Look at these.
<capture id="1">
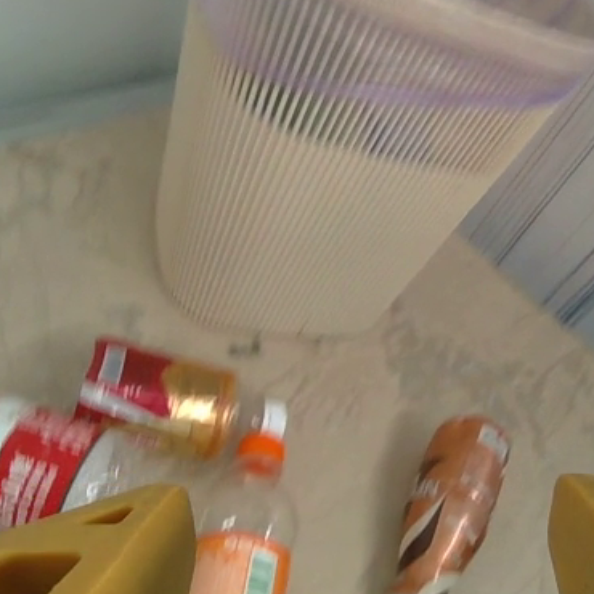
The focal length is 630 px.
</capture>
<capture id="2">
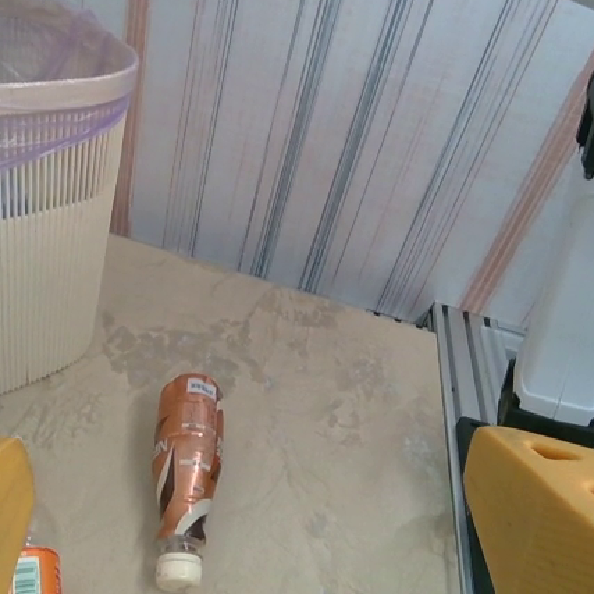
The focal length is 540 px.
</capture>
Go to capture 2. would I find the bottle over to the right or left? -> left
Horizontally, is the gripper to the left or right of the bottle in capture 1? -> left
